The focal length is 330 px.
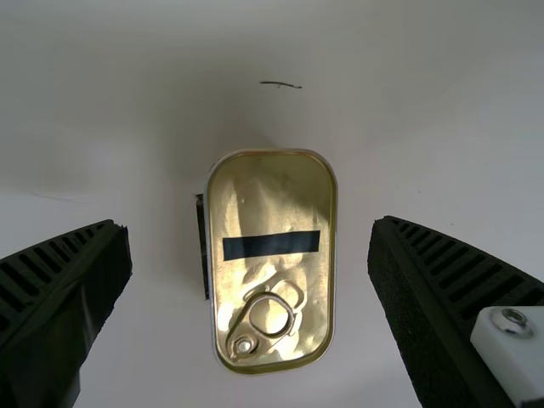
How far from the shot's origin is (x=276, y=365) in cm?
15.0

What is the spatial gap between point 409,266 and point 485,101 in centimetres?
17.7

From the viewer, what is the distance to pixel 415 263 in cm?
9.0

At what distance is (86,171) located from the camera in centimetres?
16.2

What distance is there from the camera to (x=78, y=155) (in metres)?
0.160

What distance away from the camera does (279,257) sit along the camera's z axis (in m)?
0.143

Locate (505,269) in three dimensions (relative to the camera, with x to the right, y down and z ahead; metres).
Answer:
(0.058, 0.017, 0.081)

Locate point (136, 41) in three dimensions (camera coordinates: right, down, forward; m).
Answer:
(-0.065, -0.076, 0.158)

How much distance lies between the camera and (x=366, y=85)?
0.622ft

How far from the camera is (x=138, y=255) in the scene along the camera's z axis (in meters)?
0.174

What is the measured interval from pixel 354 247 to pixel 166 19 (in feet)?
0.531

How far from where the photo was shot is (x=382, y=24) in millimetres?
186

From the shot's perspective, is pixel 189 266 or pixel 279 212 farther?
pixel 189 266

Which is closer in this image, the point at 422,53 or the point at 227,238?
the point at 227,238

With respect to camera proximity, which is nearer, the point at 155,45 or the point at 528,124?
the point at 155,45

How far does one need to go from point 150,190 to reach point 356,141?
0.388ft

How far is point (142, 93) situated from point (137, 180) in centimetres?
4.3
